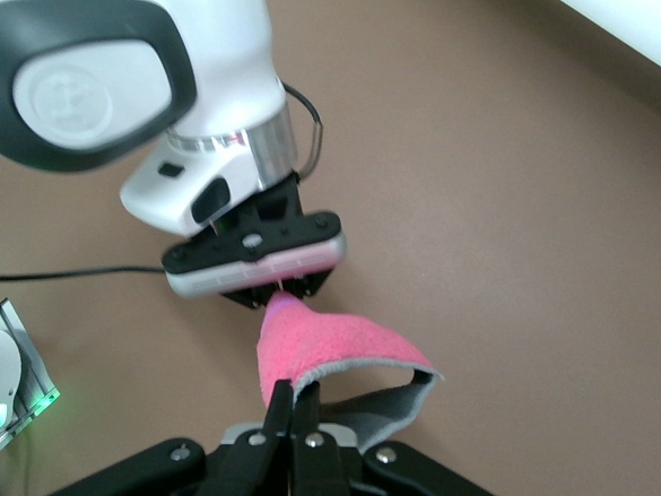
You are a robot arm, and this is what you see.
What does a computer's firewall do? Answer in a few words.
Filters network traffic

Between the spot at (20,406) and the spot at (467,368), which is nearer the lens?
That would be the spot at (467,368).

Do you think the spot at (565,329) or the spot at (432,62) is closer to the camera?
The spot at (565,329), it seems.

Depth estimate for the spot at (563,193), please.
The camera is 21.9 inches from the spot at (563,193).

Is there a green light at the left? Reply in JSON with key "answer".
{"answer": "yes"}

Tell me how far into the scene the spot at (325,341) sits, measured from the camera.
Looks like 6.9 inches.

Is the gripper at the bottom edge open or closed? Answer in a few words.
Closed or nearly closed

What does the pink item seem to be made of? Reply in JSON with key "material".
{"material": "fabric"}

